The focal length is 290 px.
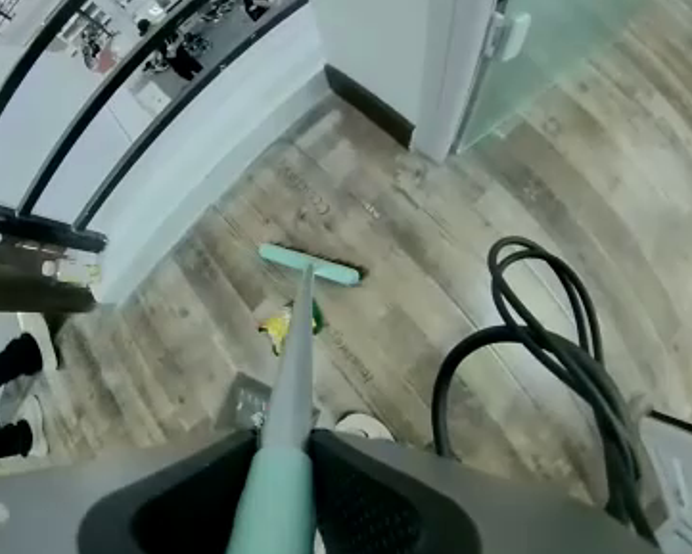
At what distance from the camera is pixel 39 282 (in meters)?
0.580

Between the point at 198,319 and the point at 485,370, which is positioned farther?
the point at 198,319

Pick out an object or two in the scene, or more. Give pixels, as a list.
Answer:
- green broom handle [271, 472]

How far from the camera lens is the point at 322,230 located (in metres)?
0.779

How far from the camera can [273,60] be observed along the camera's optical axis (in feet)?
2.515

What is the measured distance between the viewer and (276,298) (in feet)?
2.526

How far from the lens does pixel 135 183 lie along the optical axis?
776 mm

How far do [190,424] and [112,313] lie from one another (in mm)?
509

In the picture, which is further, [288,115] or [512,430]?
[288,115]

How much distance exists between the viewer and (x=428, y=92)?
55.3cm

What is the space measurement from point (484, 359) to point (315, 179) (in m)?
0.646

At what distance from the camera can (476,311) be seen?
0.708 metres

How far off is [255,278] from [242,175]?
0.331 meters

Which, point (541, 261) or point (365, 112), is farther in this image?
point (365, 112)

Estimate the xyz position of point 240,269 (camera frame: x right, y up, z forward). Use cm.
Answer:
(-30.0, 2.4, 79.5)

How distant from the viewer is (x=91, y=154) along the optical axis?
1.885 feet

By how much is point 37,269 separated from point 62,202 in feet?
0.771

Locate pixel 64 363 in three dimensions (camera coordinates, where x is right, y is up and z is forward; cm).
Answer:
(-117.6, -36.4, 84.4)
